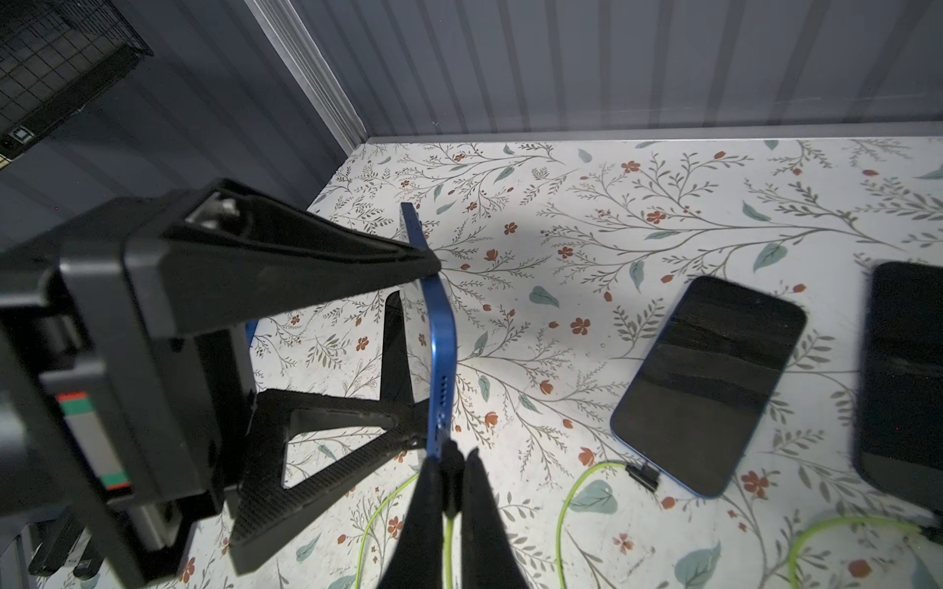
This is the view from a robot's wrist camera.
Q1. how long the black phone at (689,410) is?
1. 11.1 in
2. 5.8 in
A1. 2.

